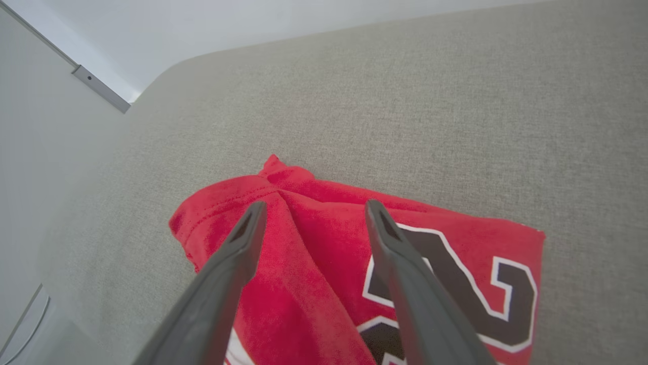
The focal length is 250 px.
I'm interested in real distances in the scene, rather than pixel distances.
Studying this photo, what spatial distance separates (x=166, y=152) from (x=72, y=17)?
2.679ft

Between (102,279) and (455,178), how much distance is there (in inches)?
15.04

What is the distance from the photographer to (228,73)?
37.3 cm

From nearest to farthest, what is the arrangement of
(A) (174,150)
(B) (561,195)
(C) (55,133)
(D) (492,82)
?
(B) (561,195)
(D) (492,82)
(A) (174,150)
(C) (55,133)

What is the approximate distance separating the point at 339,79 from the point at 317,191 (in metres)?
0.144

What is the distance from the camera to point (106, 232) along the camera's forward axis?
1.012ft

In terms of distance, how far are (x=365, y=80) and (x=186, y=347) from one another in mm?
261

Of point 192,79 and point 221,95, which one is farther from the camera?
point 192,79

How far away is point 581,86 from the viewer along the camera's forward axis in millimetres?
170

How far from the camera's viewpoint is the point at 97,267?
0.957ft

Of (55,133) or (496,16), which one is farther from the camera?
(55,133)

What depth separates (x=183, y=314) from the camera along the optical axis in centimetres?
6.1

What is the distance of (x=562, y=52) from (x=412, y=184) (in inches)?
6.75

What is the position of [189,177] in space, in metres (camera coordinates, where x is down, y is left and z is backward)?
(-0.028, 0.153, -0.279)

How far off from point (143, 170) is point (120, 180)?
1.98 inches

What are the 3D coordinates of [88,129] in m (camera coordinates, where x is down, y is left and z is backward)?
(-0.261, 0.857, -0.868)

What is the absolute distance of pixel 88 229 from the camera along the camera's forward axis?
33.3cm

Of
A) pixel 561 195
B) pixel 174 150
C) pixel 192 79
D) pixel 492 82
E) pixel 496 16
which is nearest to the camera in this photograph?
pixel 561 195

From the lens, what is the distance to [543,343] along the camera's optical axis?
0.393 ft

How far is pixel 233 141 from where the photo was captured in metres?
0.276

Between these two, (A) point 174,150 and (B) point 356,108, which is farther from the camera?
(A) point 174,150

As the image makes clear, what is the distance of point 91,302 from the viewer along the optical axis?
0.905ft

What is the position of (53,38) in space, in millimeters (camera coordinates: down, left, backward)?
(-564, 941, -793)
